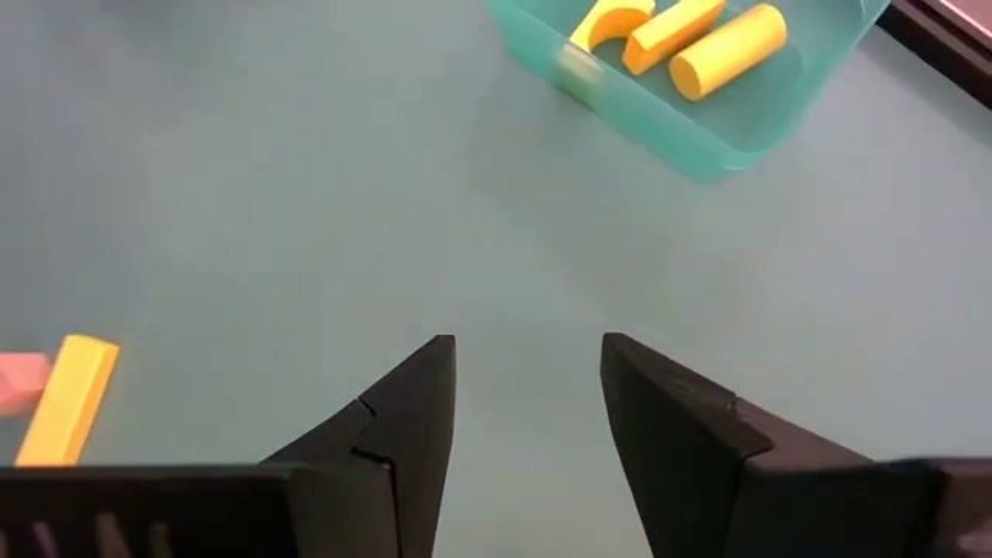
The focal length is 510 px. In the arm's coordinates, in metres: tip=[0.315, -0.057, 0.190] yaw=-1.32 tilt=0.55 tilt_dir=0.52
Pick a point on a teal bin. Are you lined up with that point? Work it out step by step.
Teal bin: at (659, 127)
Where the gripper would land: (564, 362)
Gap right in the picture ≈ 0.058 m
Gap up in the picture ≈ 0.135 m
Picture right, in the arm's axes = (cos(yaw), sin(yaw)) = (cos(-1.32), sin(-1.32)) = (0.248, -0.969)
Picture up, in the arm's axes = (-sin(yaw), cos(yaw)) = (0.969, 0.248)
Move = gap right × picture right + gap up × picture up = 0.058 × (0.248, -0.969) + 0.135 × (0.969, 0.248) = (0.145, -0.023) m
Goal = tip + move = (0.315, -0.057) + (0.145, -0.023) = (0.460, -0.080) m
Length of the move = √(0.145² + (-0.023)²) = 0.147 m
Lined up (within 0.02 m)? 0.147 ≥ 0.02, so no
